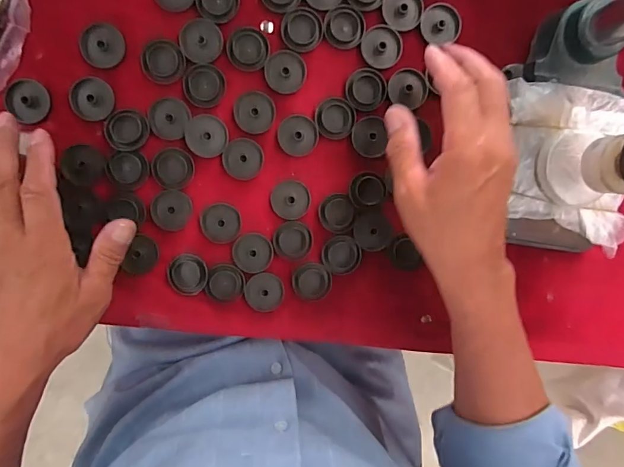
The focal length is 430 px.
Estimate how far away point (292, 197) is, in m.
0.356
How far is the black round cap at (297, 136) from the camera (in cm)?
35.6
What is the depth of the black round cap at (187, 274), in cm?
35.8
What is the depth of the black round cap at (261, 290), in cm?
36.8
